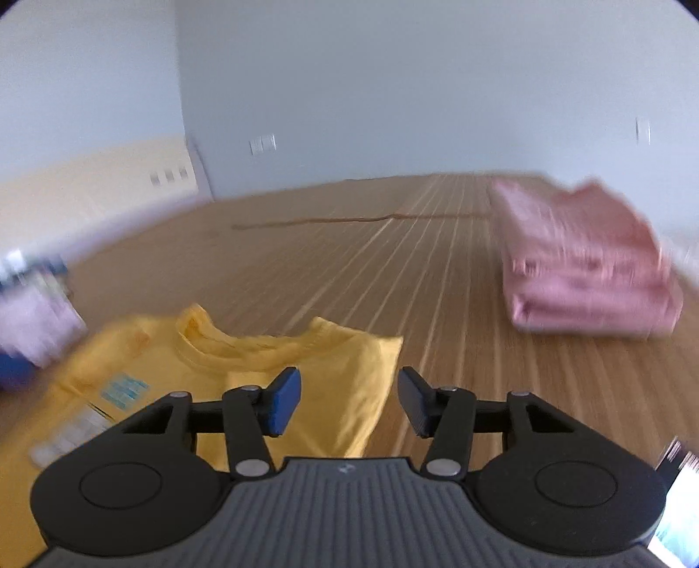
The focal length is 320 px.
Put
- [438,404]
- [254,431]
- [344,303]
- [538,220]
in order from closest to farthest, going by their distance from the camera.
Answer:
[254,431]
[438,404]
[538,220]
[344,303]

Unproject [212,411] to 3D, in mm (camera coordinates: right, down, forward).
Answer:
(-38, 34, 83)

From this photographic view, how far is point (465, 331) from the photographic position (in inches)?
10.18

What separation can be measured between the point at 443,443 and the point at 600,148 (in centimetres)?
173.9

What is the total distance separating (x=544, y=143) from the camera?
1.19m

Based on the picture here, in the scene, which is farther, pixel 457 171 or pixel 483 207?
pixel 457 171

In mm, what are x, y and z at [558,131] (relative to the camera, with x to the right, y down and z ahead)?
(996, -754, 1139)

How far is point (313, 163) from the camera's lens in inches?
62.88

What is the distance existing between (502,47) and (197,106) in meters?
1.76

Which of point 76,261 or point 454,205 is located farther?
point 76,261

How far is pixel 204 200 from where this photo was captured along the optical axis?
5.959 ft

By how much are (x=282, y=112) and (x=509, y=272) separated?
5.448ft

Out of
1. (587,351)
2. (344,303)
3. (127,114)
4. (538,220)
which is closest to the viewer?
(587,351)

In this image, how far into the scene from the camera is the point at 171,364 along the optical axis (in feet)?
0.88

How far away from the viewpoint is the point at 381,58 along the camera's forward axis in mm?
1254

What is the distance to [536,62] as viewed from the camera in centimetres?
102.4

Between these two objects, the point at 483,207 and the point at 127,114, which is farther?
the point at 127,114

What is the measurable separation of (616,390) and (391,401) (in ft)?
0.53

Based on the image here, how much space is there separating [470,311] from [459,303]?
20 millimetres

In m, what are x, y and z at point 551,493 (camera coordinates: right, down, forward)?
(0.040, 0.039, 0.044)

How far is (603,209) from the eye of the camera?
23.4 centimetres

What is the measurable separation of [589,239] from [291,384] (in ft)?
0.83

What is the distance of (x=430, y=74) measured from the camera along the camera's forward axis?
4.017 feet
